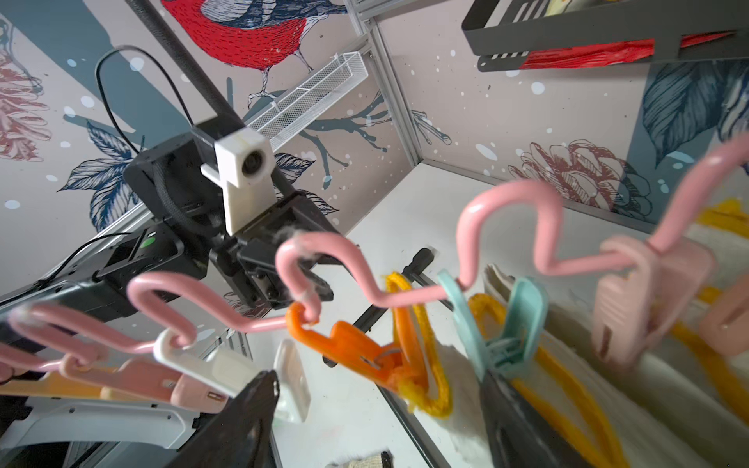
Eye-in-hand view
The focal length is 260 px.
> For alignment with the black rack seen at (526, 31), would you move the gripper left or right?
right
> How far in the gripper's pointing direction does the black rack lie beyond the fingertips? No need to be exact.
approximately 0.27 m
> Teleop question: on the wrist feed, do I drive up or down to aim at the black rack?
up
